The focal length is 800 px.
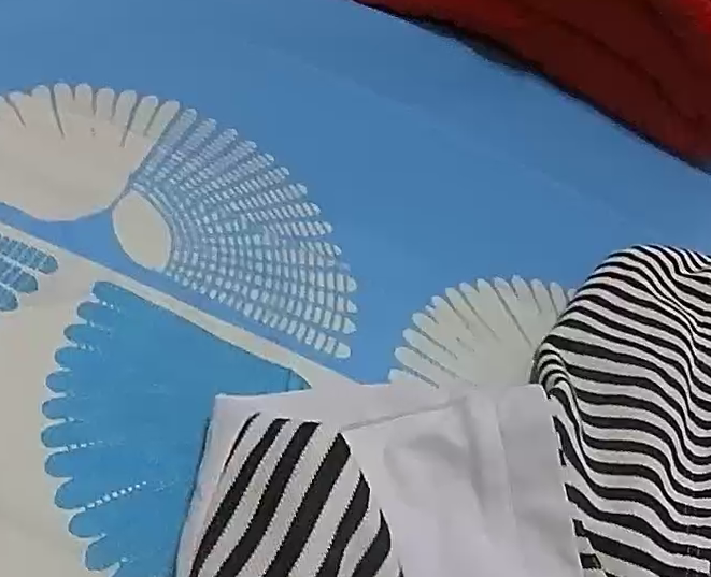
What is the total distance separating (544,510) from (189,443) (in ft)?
0.614

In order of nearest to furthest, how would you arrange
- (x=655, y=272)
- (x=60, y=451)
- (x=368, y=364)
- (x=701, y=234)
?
(x=60, y=451) → (x=368, y=364) → (x=655, y=272) → (x=701, y=234)

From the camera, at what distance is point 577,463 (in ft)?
1.397

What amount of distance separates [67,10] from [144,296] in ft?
1.056

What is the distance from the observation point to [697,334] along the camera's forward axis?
1.765 feet

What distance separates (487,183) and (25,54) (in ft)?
1.204

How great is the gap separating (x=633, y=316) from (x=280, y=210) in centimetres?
24.5

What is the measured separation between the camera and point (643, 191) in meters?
0.702

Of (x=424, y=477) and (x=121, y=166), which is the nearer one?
(x=424, y=477)

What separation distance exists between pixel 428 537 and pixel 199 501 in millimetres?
111

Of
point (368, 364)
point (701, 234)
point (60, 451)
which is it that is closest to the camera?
point (60, 451)

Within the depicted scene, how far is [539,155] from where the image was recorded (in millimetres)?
676

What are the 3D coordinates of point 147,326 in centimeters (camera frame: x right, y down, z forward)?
(-11.1, 1.8, 42.0)

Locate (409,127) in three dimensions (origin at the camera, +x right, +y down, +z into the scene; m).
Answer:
(0.043, -0.131, 0.636)

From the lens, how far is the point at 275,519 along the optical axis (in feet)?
1.162

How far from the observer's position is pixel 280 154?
1.829 ft

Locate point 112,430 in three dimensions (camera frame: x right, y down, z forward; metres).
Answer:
(-0.118, 0.066, 0.370)

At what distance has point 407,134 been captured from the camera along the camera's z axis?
626 millimetres

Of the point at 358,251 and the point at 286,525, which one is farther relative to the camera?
the point at 358,251

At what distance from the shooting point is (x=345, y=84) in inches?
25.51

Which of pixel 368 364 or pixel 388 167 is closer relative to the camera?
pixel 368 364

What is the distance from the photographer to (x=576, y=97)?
78.0cm

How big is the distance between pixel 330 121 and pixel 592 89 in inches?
11.87
